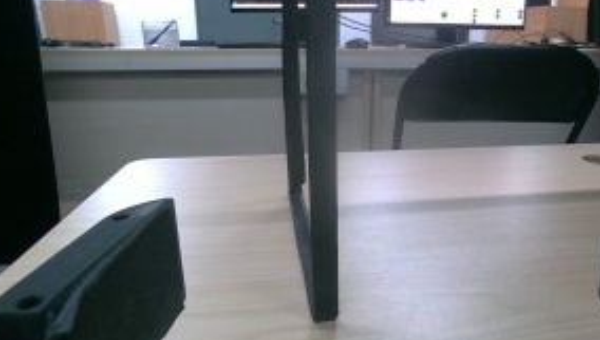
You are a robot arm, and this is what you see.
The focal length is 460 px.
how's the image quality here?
a bit soft and grainy
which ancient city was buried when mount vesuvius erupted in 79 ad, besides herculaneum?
pompeii
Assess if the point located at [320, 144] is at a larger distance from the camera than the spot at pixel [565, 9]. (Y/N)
N
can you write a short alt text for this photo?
a thin black frame stands upright on a pale table in a room with computer screens and a folding chair.
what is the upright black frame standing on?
it's standing on a light wood-look table.
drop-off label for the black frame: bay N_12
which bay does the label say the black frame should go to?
bay N_12
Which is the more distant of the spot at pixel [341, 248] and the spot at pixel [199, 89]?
the spot at pixel [199, 89]
